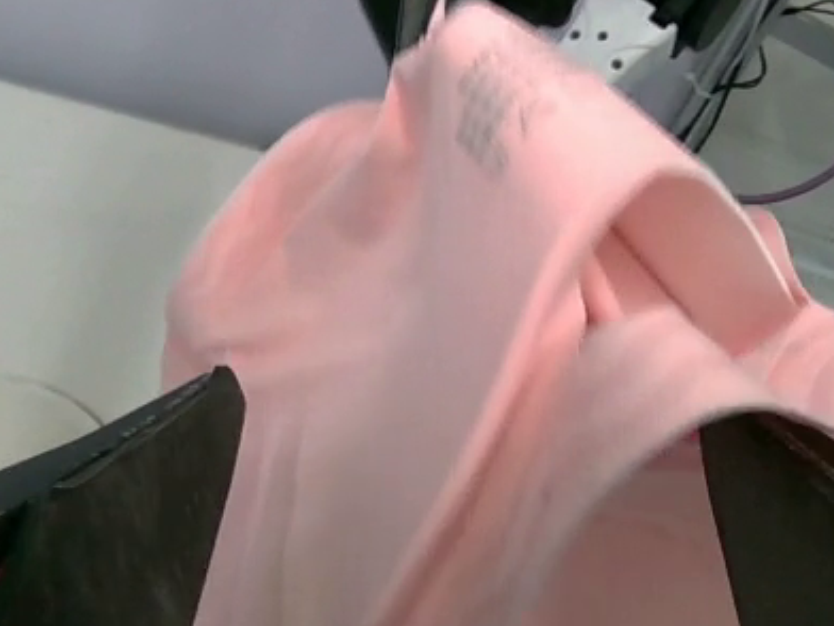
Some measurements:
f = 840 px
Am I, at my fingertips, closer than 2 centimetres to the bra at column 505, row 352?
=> No
